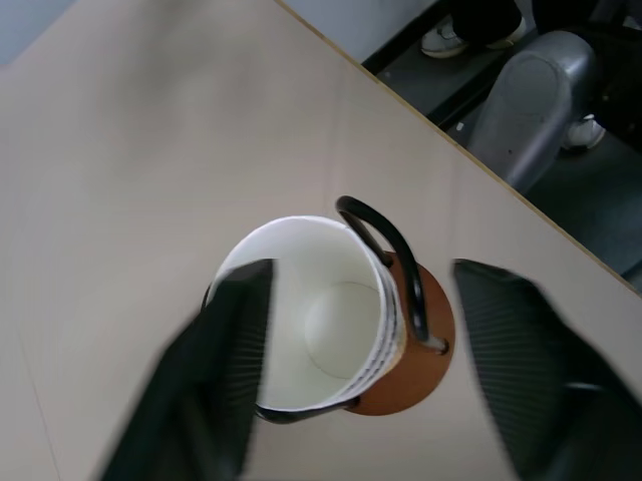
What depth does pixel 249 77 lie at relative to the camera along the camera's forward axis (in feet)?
1.187

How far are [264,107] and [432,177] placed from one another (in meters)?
0.162

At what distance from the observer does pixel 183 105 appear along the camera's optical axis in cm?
38.0

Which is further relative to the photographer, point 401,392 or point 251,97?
point 251,97

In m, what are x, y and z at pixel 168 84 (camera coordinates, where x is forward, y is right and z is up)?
(0.396, -0.154, 0.160)

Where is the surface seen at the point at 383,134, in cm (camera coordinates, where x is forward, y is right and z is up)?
(30.0, 4.7, 8.2)

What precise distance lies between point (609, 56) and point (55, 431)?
1.844ft

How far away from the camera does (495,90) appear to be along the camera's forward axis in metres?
0.409

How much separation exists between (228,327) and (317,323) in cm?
18.7

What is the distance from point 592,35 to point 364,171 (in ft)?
0.779

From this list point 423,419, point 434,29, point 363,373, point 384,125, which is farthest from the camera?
point 434,29

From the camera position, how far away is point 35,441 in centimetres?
33.3

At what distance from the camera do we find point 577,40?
33.9 centimetres

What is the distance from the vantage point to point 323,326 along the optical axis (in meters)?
0.252

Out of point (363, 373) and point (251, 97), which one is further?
point (251, 97)

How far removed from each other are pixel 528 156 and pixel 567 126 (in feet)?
0.143

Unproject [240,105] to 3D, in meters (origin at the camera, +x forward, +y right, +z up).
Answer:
(0.355, -0.073, 0.124)

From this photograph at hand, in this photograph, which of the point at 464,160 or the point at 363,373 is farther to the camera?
the point at 464,160

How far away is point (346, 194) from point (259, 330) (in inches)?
8.73

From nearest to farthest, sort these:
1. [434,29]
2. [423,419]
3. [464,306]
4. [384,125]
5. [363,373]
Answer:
[464,306] < [363,373] < [423,419] < [384,125] < [434,29]

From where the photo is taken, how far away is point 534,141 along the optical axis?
1.285 feet

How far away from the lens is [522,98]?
1.240 ft

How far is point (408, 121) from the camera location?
0.297 metres
